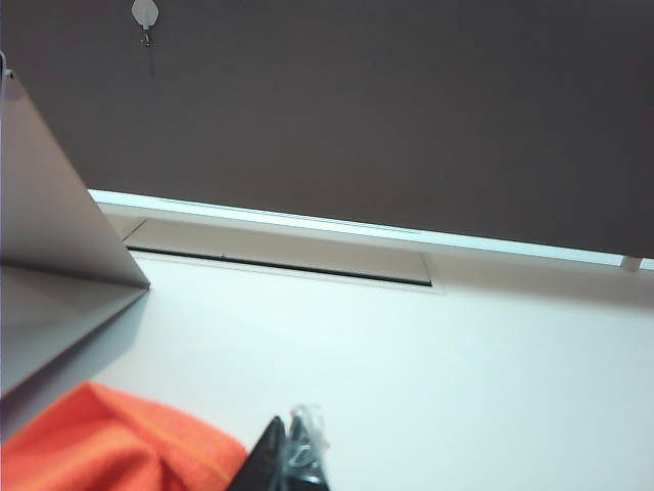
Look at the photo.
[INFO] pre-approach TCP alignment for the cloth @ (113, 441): 100 millimetres to the left; 121 millimetres down
